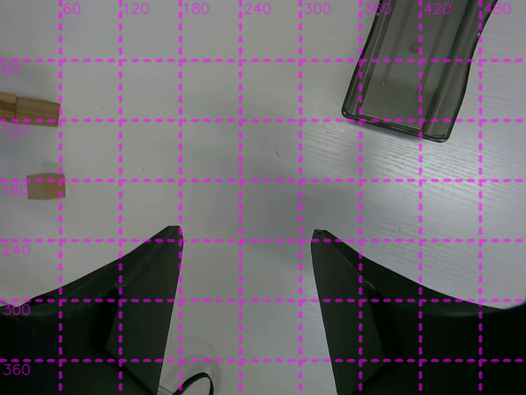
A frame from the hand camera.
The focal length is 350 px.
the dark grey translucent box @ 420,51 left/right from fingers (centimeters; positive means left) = -15.7
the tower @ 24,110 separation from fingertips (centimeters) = 36.2
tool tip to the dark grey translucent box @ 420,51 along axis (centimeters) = 21.0
